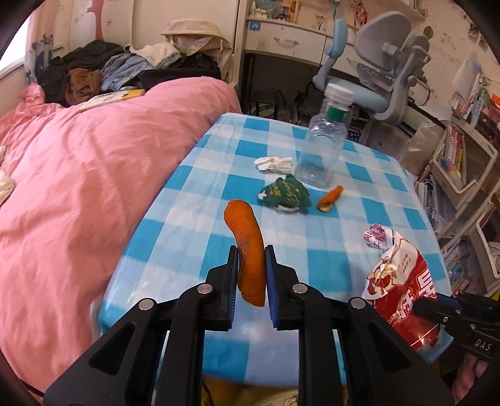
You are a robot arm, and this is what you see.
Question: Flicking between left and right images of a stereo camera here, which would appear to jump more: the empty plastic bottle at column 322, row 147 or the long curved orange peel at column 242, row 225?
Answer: the long curved orange peel

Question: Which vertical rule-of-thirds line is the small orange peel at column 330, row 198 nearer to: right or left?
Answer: right

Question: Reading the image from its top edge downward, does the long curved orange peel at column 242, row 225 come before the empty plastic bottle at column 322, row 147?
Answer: no

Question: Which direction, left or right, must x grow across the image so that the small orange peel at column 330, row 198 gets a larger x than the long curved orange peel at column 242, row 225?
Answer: right

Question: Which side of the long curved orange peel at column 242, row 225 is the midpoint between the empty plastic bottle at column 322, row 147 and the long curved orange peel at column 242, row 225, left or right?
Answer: right

